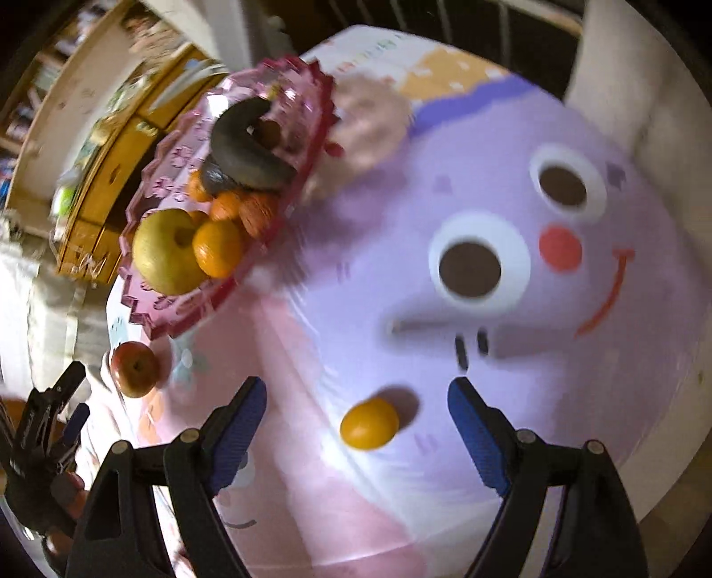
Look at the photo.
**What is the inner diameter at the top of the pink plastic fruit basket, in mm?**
261 mm

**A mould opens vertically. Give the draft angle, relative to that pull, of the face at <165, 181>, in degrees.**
44 deg

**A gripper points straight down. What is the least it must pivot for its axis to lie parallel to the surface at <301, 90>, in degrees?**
44 deg

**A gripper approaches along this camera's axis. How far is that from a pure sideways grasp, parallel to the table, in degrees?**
67 deg

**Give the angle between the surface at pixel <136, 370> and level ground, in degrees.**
78 deg

